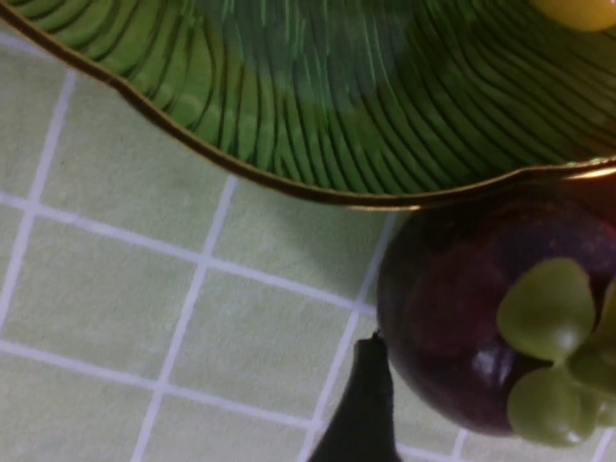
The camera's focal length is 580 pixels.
### Find the distance between the spot at pixel (606,54) and the camera.
15 cm

### Find the distance between the spot at pixel (100,216) and the camera.
16 cm

### Find the distance between the spot at pixel (65,83) and the camera.
15 cm

### Find the distance between the spot at pixel (9,410) and the camera.
17 cm

